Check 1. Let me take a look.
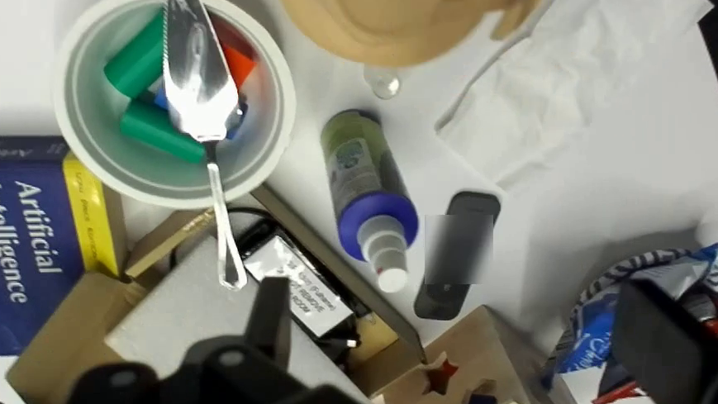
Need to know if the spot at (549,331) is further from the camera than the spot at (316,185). Yes
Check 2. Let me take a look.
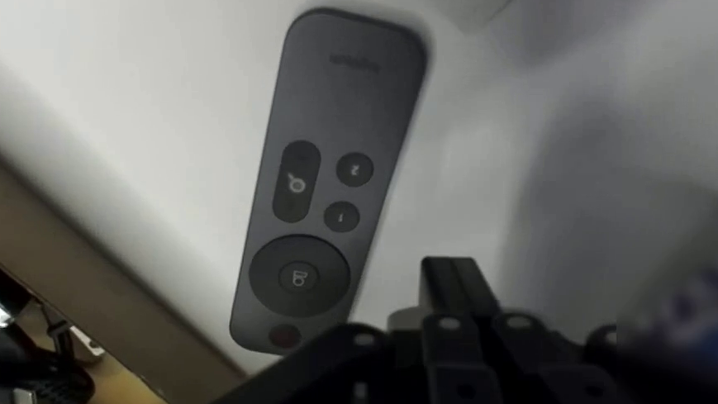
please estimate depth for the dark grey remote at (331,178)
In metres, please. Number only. 0.219
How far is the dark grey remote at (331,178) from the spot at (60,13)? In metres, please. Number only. 0.103
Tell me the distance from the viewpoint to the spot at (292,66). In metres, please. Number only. 0.200
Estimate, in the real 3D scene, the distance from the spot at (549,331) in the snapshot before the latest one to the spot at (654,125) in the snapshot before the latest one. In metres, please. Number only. 0.232
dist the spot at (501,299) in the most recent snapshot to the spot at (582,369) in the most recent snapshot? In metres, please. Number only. 0.155
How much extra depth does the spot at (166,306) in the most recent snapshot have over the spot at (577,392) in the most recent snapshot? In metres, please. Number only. 0.148
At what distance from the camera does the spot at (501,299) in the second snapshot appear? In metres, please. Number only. 0.257
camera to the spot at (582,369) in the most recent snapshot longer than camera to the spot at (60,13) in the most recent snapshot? No
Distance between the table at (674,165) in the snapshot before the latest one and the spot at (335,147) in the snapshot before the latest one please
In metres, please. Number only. 0.311
